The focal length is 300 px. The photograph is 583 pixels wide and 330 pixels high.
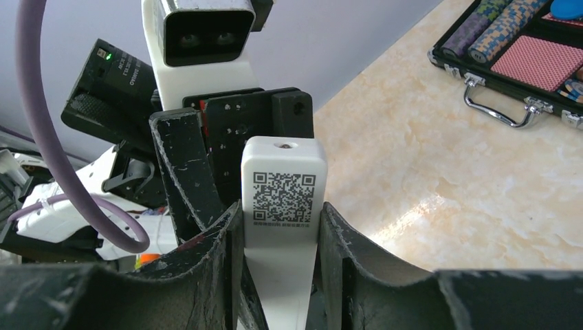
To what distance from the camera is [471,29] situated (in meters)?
0.472

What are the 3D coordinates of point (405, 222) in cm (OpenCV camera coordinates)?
(17.9, 8.7, 46.5)

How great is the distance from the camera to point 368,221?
1.660 ft

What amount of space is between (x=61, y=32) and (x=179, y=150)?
1.653ft

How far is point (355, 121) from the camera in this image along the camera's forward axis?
607 mm

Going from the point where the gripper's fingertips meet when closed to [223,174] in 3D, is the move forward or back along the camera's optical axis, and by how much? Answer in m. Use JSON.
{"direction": "forward", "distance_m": 0.024}

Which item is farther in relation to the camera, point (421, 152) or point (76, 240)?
point (421, 152)

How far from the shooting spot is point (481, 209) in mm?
407

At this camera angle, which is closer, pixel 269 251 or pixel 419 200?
pixel 269 251

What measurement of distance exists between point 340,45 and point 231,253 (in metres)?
0.633

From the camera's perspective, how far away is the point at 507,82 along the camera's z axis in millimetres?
412

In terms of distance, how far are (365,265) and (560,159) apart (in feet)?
1.444

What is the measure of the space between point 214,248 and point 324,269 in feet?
0.181

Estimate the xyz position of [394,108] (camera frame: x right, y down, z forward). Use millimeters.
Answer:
(193, -111, 560)

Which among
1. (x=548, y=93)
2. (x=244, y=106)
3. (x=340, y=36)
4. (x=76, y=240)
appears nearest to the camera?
(x=244, y=106)

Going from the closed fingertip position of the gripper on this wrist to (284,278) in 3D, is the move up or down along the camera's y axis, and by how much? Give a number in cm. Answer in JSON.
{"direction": "down", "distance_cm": 3.3}

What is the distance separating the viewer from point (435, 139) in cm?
48.6

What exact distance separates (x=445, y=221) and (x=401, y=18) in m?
0.450

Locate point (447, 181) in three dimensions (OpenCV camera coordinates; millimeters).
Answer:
(236, 22, 448)

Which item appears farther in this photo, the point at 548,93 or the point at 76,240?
the point at 76,240

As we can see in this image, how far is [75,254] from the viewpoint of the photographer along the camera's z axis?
1.318ft

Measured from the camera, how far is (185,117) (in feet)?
0.472

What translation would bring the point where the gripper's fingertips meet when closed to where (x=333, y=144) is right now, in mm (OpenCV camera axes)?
(90, -67, 472)

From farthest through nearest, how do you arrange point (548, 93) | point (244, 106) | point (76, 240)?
point (76, 240) > point (548, 93) > point (244, 106)

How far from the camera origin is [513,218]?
1.247 ft

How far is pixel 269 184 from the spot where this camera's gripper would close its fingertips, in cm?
3.2

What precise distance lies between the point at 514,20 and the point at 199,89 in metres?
0.501
